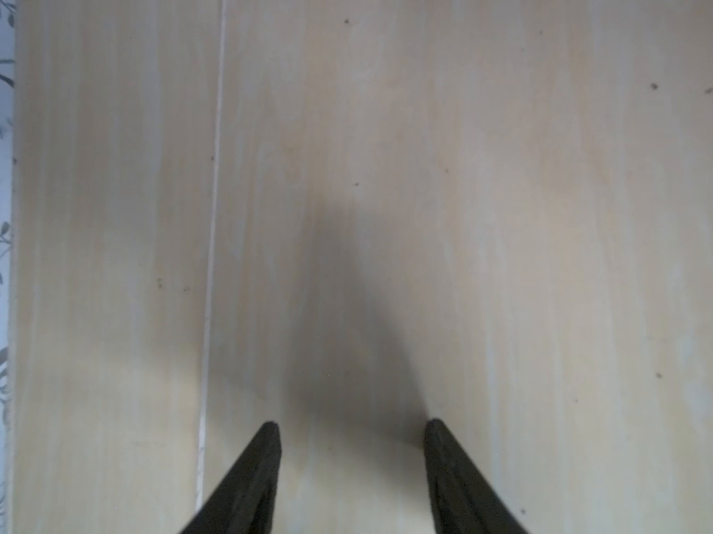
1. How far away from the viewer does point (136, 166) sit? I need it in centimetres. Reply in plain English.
Somewhere near 11.8 cm.
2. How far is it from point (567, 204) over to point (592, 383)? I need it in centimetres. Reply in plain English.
Around 5.1 cm, point to point.
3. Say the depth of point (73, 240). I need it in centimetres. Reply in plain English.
12.0 cm or so.
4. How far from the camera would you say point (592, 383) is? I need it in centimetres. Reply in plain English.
About 9.1 cm.
